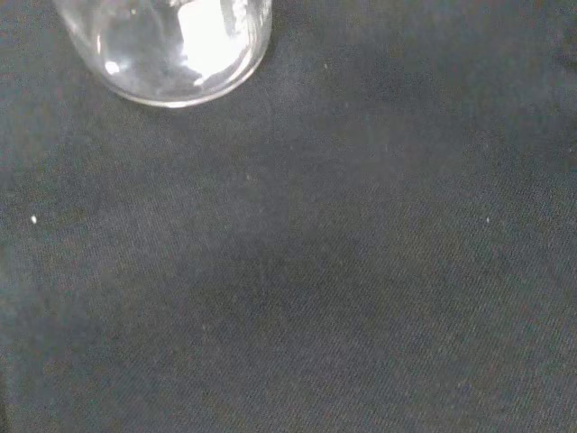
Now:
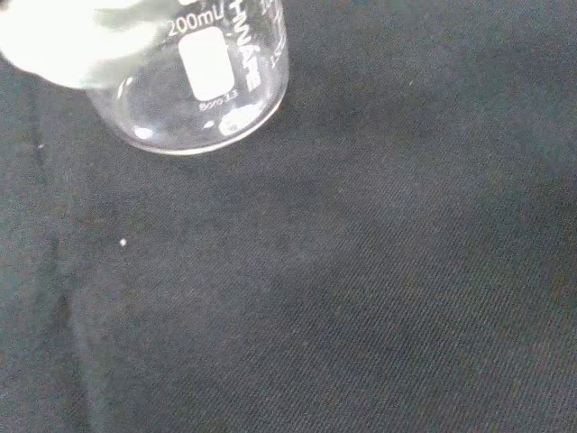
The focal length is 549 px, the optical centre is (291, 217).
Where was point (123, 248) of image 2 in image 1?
[34, 225]
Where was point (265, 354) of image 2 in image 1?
[168, 340]
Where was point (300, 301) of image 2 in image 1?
[205, 290]
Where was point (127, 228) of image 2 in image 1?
[39, 204]
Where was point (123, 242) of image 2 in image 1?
[33, 218]
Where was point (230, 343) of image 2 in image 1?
[136, 328]
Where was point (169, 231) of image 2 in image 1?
[81, 211]
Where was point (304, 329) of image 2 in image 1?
[206, 318]
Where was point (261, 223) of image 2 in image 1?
[173, 208]
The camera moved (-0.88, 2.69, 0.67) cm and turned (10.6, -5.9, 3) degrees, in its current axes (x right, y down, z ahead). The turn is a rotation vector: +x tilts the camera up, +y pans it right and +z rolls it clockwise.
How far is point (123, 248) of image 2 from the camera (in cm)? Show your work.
Same point in image 1: (34, 225)
Lens distortion: small
Corrected for the turn = (34, 225) rotated by (-10.6, 5.9, -3) degrees = (99, 337)
Shift in y = 337 - 248 = 89 px
Pixels from centre = 337 - 217 = 120 px
Depth = (focal length × move down - pixels from centre × move ahead) / shift = (549 × 2.69 - 120 × 0.67) / 89 = (1476.81 - 80.4) / 89 = 1396.41 / 89 = 15.7 cm
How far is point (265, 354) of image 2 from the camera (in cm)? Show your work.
Same point in image 1: (168, 340)
Lens distortion: small
Corrected for the turn = (168, 340) rotated by (-10.6, 5.9, -3) degrees = (230, 455)
Shift in y = 455 - 354 = 101 px
Pixels from centre = 455 - 217 = 238 px
Depth = (focal length × move down - pixels from centre × move ahead) / shift = (549 × 2.69 - 238 × 0.67) / 101 = (1476.81 - 159.46) / 101 = 1317.35 / 101 = 13.0 cm
